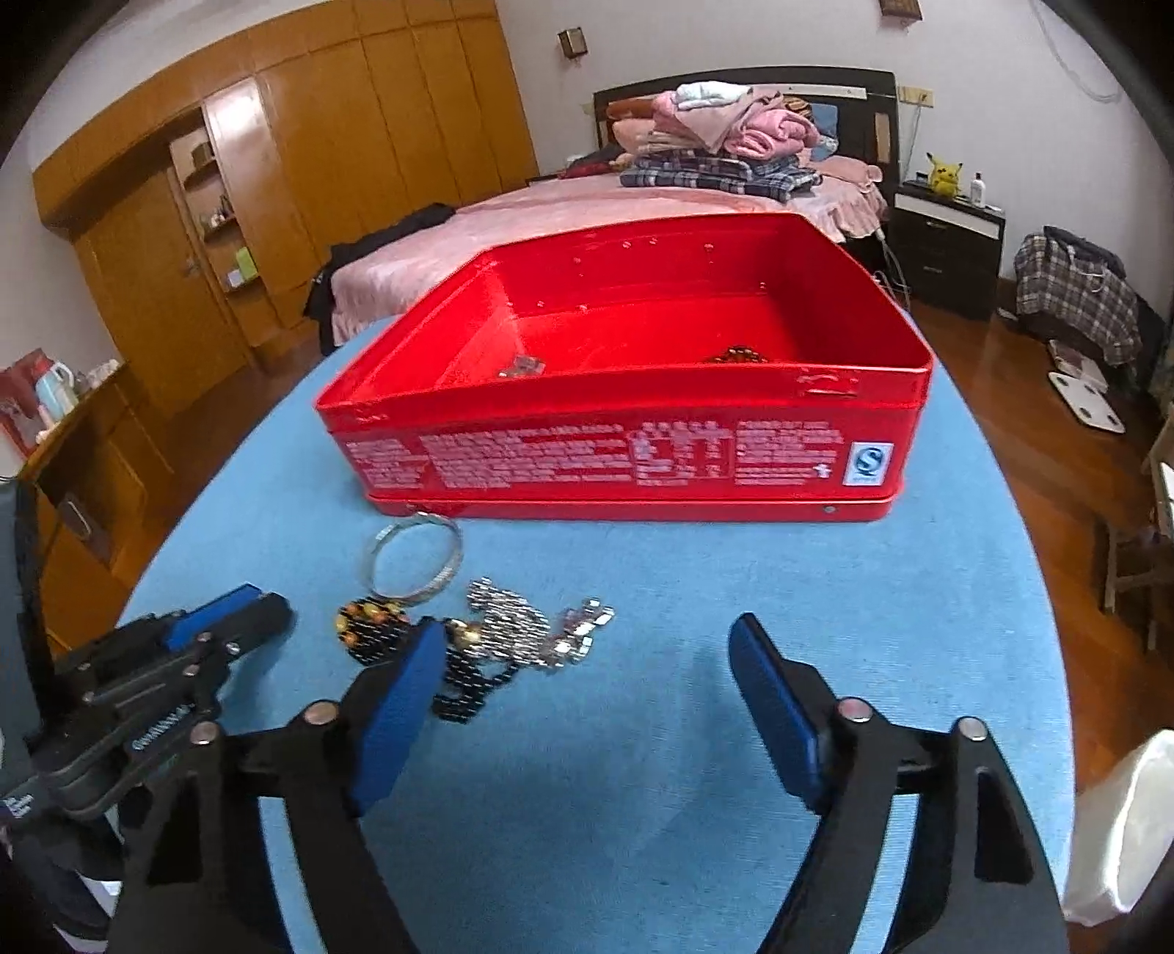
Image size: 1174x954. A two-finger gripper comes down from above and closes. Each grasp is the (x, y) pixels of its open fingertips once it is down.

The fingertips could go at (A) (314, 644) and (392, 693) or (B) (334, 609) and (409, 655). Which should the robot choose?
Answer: B

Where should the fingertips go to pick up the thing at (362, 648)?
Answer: [[341, 602], [402, 665]]

